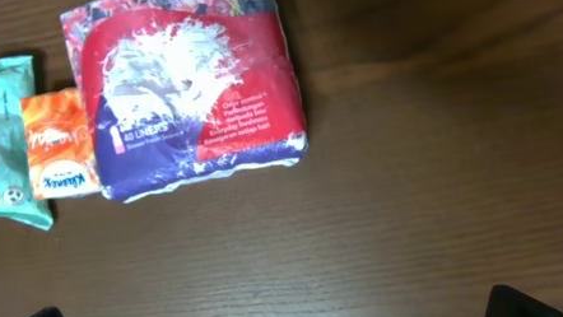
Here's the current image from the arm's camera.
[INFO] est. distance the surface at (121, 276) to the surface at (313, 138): 17 cm.
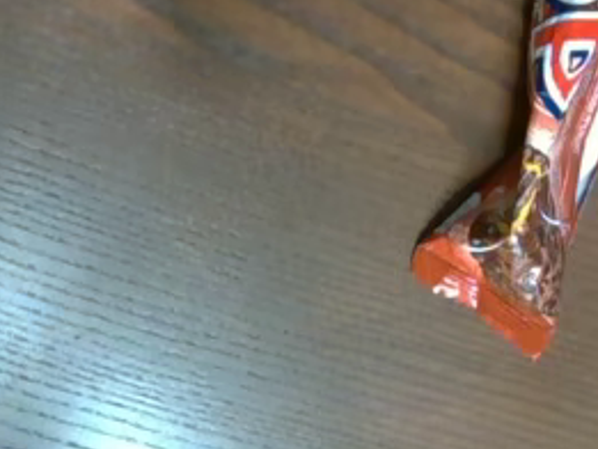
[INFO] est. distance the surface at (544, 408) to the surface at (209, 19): 19 cm.
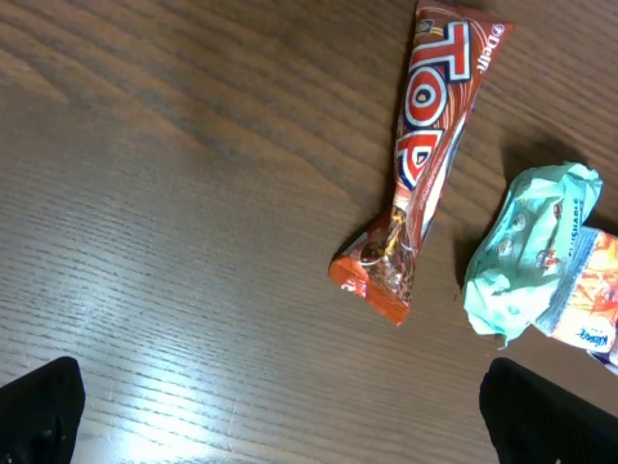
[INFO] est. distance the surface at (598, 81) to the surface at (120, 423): 37 cm.
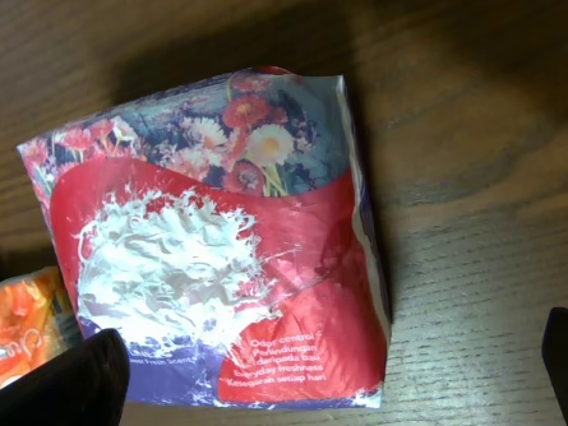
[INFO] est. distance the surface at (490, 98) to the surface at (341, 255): 8 cm.
